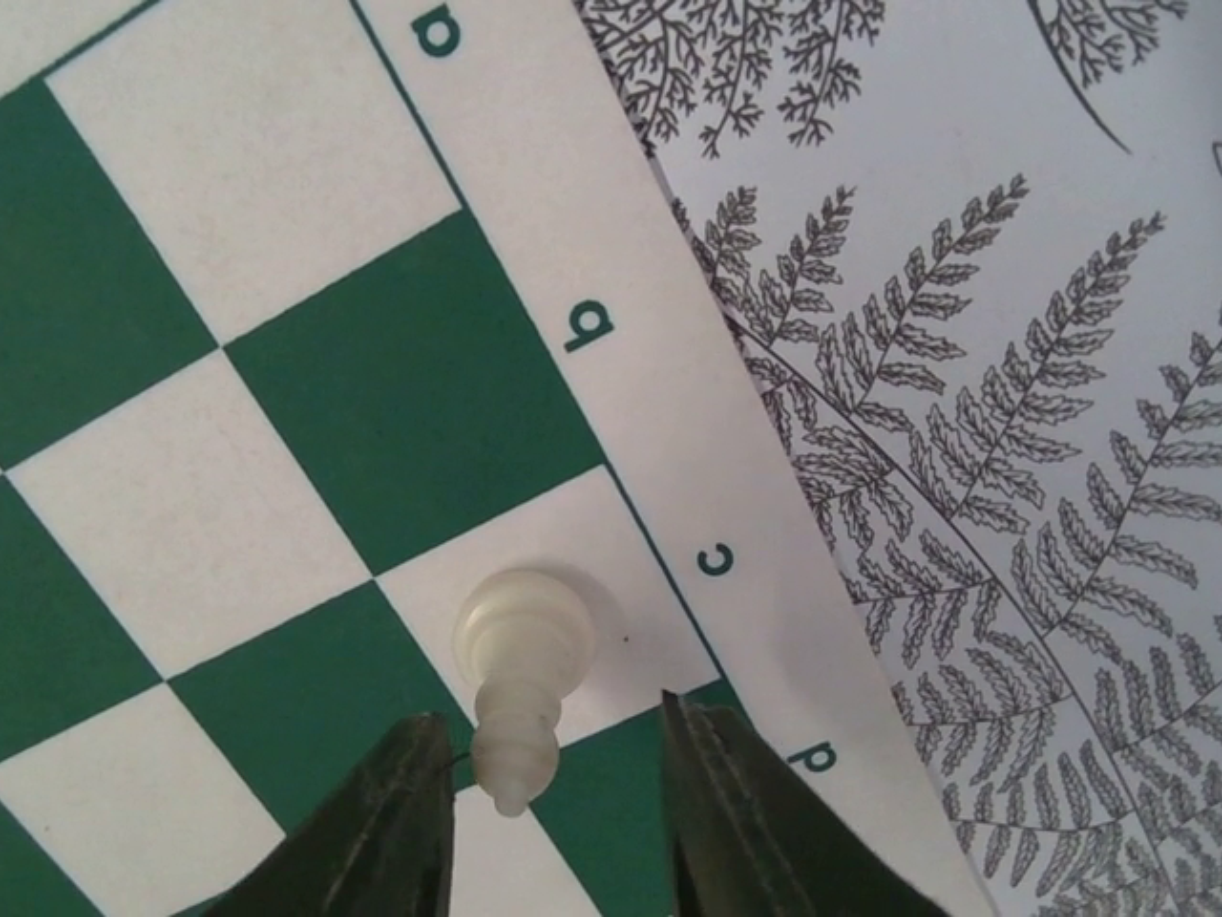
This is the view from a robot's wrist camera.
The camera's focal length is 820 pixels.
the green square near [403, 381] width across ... 3.6 centimeters.
